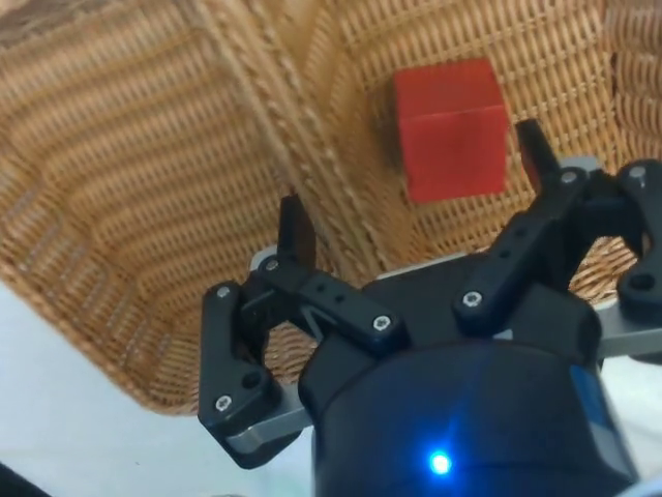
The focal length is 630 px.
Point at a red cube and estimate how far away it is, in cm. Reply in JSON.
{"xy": [451, 109], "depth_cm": 29.6}
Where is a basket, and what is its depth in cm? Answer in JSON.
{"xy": [161, 121], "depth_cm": 35.3}
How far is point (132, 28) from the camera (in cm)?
31.7
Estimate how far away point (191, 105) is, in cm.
34.7
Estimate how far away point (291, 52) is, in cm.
27.3
